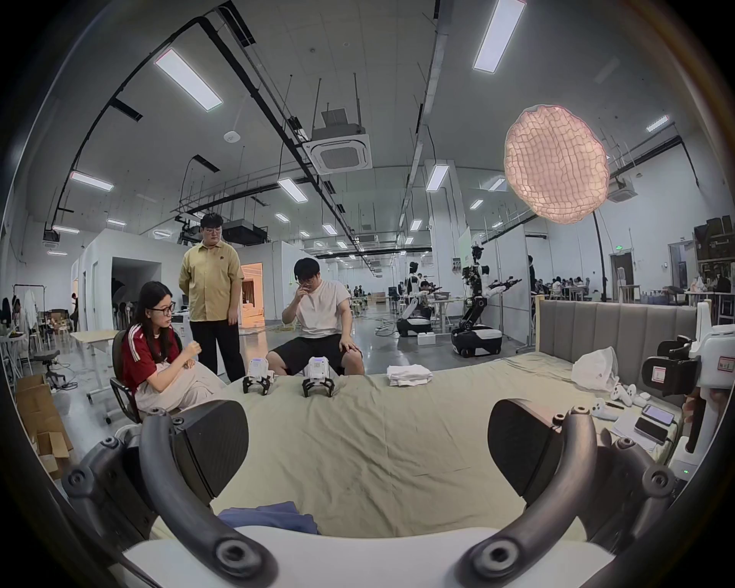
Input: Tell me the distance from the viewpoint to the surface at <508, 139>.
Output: Roughly 108.0 cm
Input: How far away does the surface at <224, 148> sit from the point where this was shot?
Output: Roughly 404.0 cm
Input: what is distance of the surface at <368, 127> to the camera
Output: Roughly 430.0 cm
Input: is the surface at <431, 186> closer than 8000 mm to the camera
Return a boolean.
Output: True
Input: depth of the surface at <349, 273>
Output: Roughly 761.0 cm
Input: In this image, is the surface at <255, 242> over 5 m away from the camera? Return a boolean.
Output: True
